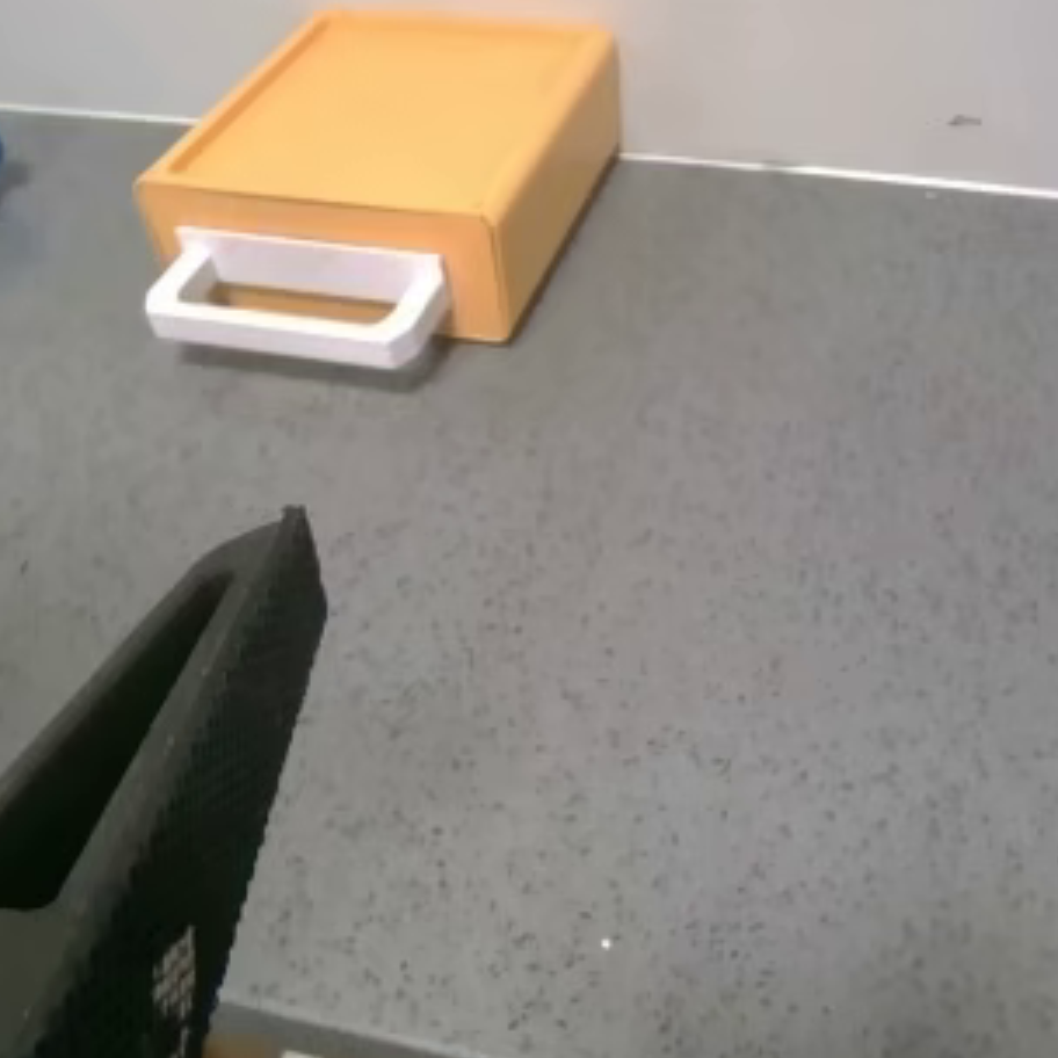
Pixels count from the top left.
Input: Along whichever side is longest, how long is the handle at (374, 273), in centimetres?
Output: About 15.2 cm
